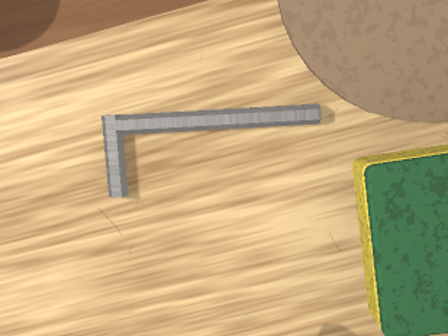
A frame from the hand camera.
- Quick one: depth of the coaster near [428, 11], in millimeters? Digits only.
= 205
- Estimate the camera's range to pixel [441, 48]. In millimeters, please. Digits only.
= 207
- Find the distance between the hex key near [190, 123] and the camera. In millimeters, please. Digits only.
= 209
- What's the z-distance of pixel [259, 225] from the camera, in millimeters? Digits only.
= 220
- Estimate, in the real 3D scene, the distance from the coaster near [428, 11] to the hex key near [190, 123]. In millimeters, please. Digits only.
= 88
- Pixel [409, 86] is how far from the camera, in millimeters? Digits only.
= 209
